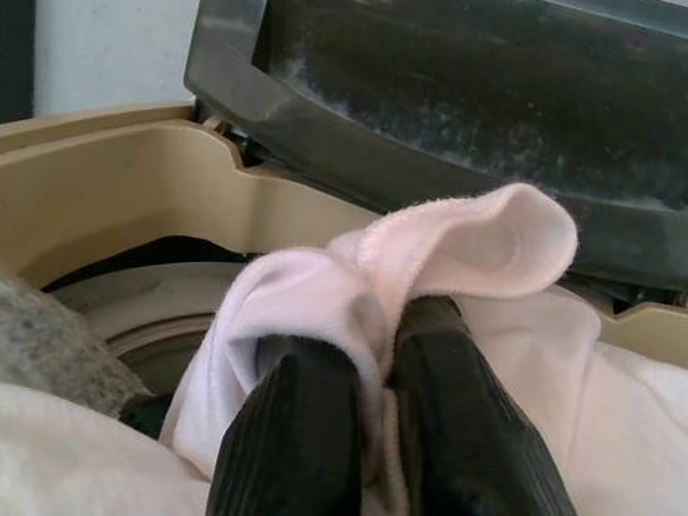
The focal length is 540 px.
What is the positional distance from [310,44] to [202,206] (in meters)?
0.150

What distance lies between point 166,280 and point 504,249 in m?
0.384

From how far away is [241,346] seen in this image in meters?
0.082

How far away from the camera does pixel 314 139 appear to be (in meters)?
0.398

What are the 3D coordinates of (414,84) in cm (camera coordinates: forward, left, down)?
(37.5, -4.9, -11.9)

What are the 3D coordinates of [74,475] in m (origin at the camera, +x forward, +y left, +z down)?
(0.101, 0.052, 0.042)

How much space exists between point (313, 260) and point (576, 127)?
319mm

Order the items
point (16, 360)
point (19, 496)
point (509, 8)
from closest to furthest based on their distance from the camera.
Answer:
1. point (19, 496)
2. point (16, 360)
3. point (509, 8)

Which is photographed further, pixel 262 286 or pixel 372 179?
pixel 372 179

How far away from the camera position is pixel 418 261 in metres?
0.082

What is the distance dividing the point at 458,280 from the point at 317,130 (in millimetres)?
326

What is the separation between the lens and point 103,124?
35.8 cm

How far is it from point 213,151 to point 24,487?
35.5cm

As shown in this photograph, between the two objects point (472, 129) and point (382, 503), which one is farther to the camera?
point (472, 129)

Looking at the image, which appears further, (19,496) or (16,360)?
(16,360)

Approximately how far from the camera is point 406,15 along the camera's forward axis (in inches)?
14.17

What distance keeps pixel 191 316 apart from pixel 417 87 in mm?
245

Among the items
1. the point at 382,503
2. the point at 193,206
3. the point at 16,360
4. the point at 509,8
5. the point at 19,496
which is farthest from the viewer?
the point at 193,206

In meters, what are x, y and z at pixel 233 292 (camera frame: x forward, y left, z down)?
(0.090, 0.019, 0.006)

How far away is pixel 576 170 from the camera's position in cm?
35.4

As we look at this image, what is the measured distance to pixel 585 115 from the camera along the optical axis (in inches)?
13.61

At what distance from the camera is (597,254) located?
13.76 inches

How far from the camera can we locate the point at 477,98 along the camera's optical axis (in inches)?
14.36
